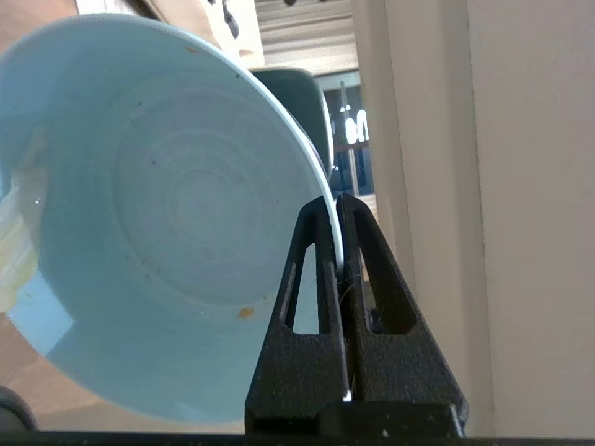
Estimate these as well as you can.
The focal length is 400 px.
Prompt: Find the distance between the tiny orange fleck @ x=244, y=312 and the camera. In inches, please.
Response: ~6.2 in.

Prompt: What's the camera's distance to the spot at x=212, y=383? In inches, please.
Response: ~5.7 in.

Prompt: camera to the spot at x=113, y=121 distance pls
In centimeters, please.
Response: ~13.5 cm.

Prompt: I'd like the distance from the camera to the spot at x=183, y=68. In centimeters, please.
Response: ~12.1 cm.

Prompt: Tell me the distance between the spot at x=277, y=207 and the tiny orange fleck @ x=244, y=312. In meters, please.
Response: ~0.046 m.

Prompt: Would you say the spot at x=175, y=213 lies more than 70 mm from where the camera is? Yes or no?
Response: Yes.

